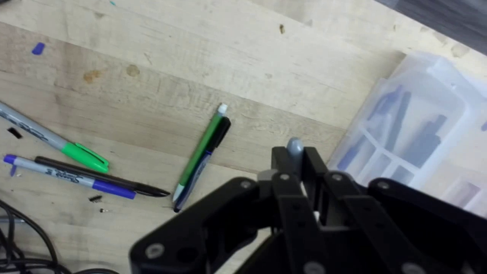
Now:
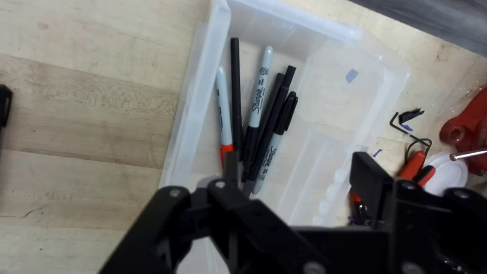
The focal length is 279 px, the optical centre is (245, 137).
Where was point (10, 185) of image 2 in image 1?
[202, 189]
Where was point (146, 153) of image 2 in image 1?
hidden
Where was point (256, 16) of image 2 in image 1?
[440, 82]
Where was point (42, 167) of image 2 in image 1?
[228, 178]
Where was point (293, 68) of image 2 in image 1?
[444, 117]
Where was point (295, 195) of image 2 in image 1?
hidden
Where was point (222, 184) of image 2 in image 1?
on the gripper
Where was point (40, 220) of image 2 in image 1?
hidden
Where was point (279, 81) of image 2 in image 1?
[428, 126]
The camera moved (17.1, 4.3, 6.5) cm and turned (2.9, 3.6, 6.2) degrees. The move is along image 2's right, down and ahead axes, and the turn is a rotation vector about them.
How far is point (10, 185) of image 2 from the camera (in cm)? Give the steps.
Match in image 1: (202, 189)
Lens distortion: small
Without the rotation = (202, 189) rotated by (-2.9, -3.6, -6.2) degrees = (190, 210)
Disparity in x = 190 - 10 = 180 px
Pixels from centre = 190 - 245 = -55 px
Depth = (focal length * move right - pixels from centre * move ahead) / disparity = (279 * 17.1 - (-55) * 6.5) / 180 = (4770.9 - (-357.5)) / 180 = 5128.4 / 180 = 28.5 cm
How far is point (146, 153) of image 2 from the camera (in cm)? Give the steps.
Match in image 1: hidden, so can't triangulate
Depth ~ 30.7 cm
